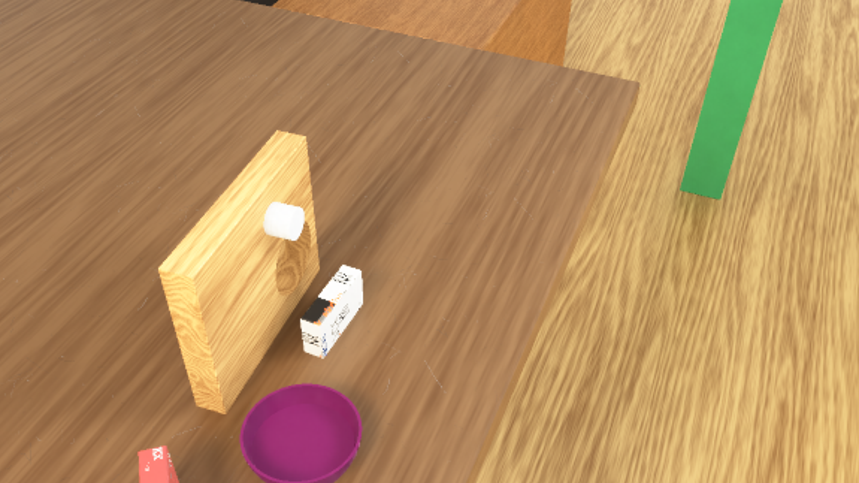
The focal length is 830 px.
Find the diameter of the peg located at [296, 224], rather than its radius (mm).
22
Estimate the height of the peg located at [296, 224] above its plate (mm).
18
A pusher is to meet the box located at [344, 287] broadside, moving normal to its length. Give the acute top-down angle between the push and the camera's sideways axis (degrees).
24
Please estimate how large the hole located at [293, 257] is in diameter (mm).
55
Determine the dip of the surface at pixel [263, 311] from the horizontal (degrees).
90
